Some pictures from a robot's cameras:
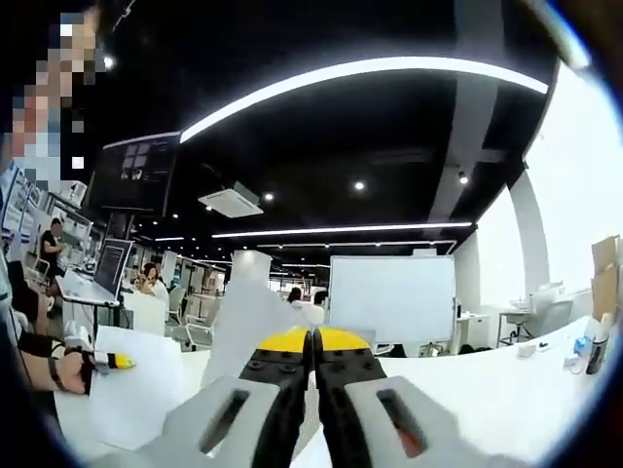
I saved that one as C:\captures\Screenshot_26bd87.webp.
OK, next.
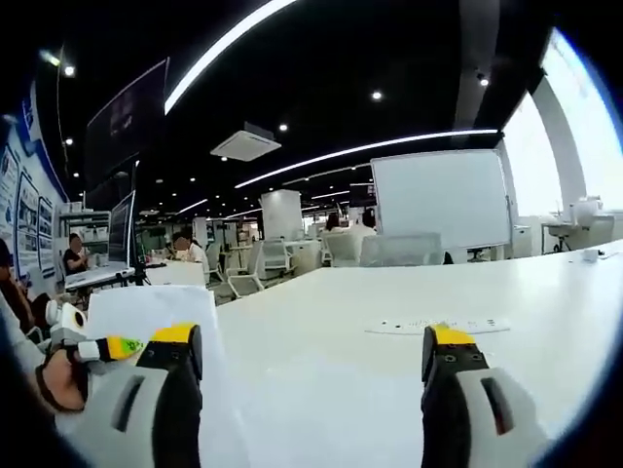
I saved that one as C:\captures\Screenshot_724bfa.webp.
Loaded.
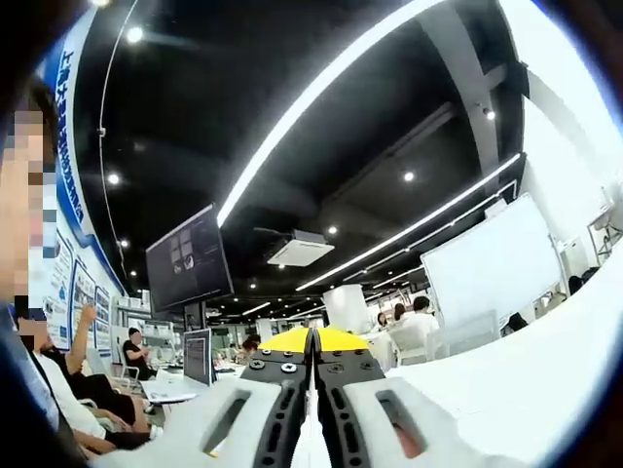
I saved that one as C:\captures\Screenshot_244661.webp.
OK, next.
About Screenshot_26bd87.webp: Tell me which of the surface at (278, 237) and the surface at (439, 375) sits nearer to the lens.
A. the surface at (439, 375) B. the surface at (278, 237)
A
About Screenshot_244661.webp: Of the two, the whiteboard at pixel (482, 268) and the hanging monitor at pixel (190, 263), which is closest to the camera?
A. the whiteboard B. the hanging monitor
B
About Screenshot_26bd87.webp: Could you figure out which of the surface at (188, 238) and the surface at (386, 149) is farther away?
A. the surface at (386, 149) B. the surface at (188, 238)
B
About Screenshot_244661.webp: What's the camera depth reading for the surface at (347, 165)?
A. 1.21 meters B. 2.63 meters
B
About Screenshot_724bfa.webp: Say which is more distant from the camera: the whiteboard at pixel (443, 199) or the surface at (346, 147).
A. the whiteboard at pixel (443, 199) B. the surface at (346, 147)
B
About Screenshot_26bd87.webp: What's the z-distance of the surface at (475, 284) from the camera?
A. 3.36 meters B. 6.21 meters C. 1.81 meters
A
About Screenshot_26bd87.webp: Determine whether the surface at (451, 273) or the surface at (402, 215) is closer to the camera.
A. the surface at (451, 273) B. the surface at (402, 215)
A
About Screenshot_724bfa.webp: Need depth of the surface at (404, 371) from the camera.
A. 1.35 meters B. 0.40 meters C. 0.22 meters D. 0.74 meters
C
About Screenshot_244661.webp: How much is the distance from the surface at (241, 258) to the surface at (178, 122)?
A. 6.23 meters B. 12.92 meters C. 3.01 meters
C
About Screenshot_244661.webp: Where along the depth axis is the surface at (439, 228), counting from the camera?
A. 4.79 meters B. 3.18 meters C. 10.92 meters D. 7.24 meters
A
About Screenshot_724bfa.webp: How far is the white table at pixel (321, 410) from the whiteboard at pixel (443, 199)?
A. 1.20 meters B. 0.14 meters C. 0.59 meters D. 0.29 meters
A
